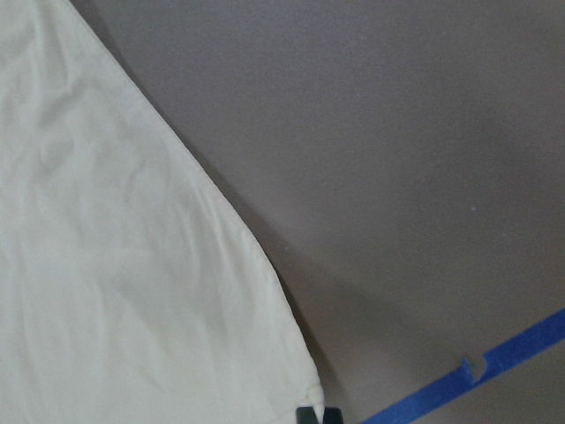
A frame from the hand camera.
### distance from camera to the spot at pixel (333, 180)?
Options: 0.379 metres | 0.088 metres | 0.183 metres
0.183 metres

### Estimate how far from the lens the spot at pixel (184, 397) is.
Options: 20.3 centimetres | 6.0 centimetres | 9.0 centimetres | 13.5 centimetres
20.3 centimetres

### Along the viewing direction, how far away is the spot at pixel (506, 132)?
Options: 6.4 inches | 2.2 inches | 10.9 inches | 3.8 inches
6.4 inches

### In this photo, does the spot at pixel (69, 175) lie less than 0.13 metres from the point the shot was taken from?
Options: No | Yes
No

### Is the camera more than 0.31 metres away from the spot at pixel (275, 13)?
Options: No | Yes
No

